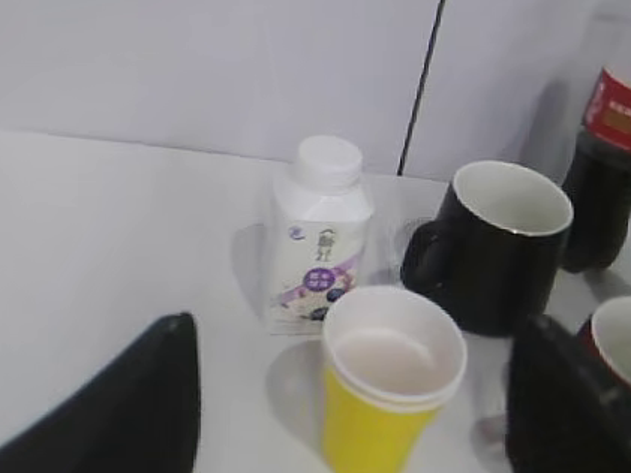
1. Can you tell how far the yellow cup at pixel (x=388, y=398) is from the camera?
Approx. 0.343 m.
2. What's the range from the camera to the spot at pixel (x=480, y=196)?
Approx. 0.508 m.
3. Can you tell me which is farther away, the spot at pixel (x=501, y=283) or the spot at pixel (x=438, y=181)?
The spot at pixel (x=438, y=181).
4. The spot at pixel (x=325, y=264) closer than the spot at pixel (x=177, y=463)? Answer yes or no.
No.
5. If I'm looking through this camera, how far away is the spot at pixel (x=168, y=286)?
Approx. 0.493 m.
